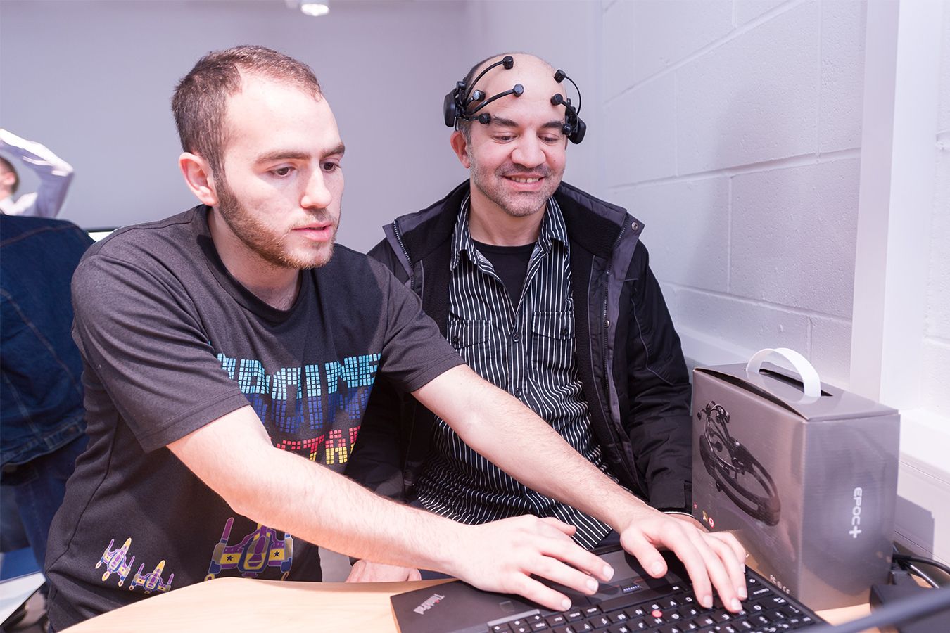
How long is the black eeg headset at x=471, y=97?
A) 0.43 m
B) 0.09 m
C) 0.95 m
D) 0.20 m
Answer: D
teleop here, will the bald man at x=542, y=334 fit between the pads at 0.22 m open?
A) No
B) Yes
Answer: A
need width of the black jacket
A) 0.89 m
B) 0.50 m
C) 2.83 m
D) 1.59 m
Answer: B
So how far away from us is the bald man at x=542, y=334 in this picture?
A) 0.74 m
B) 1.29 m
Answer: B
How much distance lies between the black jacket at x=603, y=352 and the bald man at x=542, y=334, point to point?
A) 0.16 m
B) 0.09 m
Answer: B
